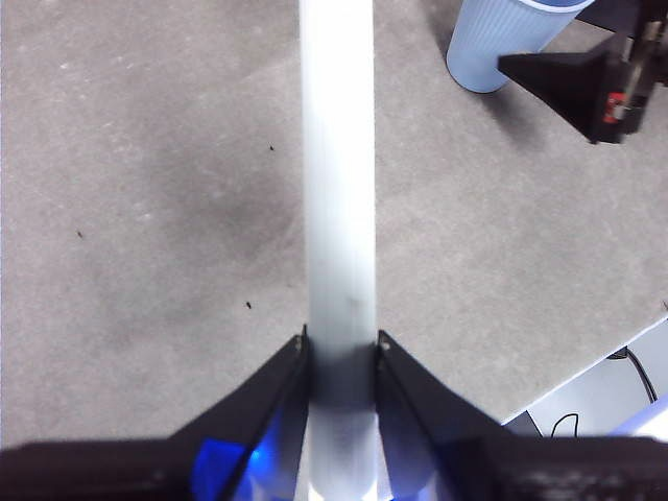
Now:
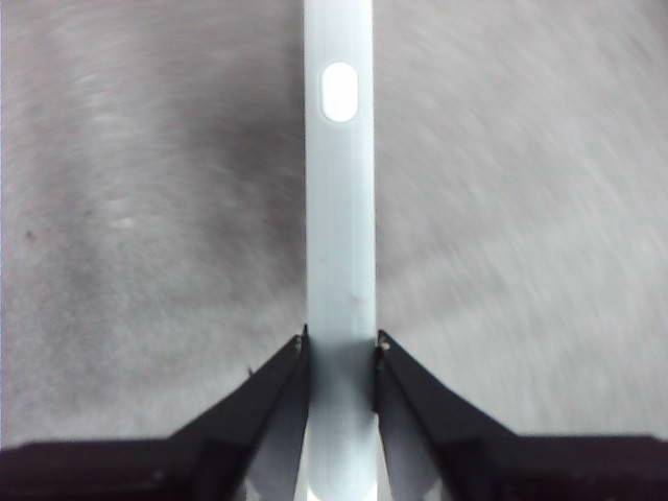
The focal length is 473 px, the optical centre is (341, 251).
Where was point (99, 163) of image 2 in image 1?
[122, 179]
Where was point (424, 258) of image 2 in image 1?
hidden
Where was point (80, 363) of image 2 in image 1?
[128, 315]
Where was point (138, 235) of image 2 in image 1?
[156, 224]
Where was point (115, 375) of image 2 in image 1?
[154, 319]
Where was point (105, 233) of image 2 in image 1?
[133, 225]
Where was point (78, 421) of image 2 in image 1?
[132, 353]
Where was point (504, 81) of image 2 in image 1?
[400, 87]
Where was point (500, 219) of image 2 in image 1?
[411, 179]
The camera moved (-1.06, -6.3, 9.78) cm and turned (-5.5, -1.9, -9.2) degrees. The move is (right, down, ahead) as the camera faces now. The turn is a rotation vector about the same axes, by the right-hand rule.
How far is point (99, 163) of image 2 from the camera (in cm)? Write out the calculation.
In image 1: (122, 179)
Lens distortion: small
Without the rotation = (122, 179) rotated by (5.5, 1.9, 9.2) degrees = (154, 100)
Shift in y = 100 − 163 = -63 px
Pixels from centre = 100 − 251 = -151 px
Depth = (focal length × move down − pixels from centre × move ahead) / shift = (473 × (-6.3) − (-151) × 9.78) / (-63) = (-2979.9 − (-1476.78)) / (-63) = -1503.12 / (-63) = 23.9 cm
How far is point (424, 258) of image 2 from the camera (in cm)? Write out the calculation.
In image 1: hidden, so can't triangulate
Depth by eye ≈ 25.7 cm
